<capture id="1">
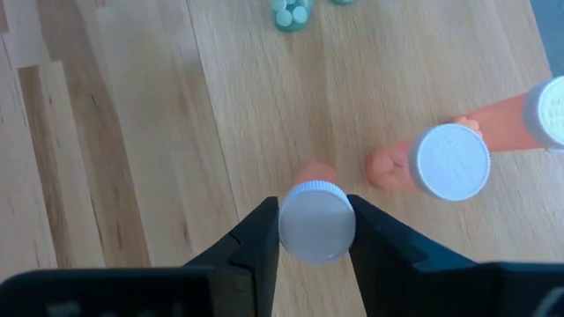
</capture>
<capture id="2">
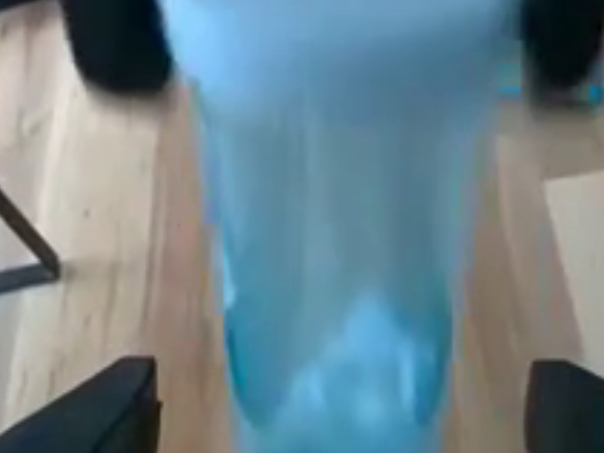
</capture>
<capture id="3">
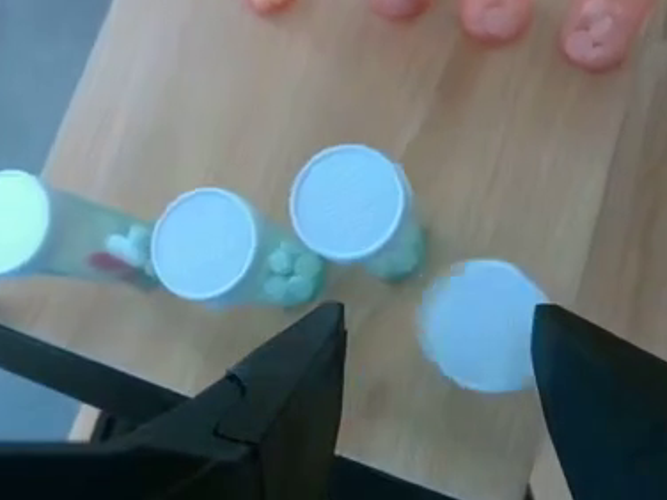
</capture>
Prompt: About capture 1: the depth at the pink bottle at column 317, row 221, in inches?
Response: 3.6 in.

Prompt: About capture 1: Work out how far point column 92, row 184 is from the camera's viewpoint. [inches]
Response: 11.3 in.

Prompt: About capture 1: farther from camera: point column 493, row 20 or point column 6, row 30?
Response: Point column 6, row 30.

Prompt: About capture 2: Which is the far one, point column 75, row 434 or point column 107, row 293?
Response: Point column 107, row 293.

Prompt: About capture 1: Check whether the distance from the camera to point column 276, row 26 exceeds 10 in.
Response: No.

